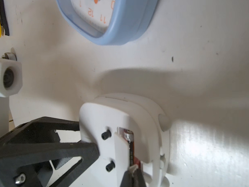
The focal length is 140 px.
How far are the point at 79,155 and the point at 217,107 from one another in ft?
0.402

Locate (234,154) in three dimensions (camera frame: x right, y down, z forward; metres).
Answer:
(0.080, 0.042, 0.094)

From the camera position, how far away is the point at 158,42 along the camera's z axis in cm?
11.2

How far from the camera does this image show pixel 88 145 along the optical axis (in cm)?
13.3

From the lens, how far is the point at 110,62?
0.480 ft

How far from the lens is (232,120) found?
3.59 inches

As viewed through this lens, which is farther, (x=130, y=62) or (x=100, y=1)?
(x=130, y=62)

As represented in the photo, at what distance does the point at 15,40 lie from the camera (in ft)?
1.067

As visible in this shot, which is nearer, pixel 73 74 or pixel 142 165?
pixel 142 165

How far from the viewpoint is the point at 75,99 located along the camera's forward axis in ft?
0.664

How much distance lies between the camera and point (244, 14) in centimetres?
7.8

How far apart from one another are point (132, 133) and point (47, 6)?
0.211m

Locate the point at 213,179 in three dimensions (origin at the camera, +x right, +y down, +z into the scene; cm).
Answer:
(7.3, 6.5, 10.6)

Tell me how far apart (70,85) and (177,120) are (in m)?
0.155

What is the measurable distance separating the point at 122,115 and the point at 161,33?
0.221 ft

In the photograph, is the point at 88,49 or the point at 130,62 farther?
the point at 88,49

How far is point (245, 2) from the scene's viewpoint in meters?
0.077
